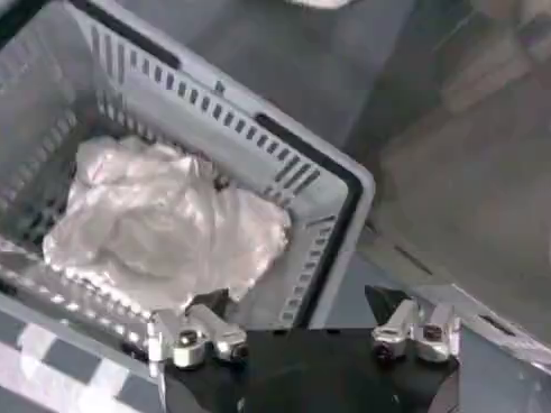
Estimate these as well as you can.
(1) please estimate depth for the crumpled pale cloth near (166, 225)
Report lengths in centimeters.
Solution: Roughly 47.5 cm from the viewpoint.
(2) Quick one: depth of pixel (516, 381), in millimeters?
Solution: About 634 mm from the camera.
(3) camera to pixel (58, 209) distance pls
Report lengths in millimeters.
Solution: 488 mm, roughly.
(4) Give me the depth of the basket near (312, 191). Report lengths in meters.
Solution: It's roughly 0.461 m from the lens.
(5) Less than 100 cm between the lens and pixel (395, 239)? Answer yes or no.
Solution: yes
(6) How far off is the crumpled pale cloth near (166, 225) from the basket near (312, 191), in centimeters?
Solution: 19.0 cm or so.
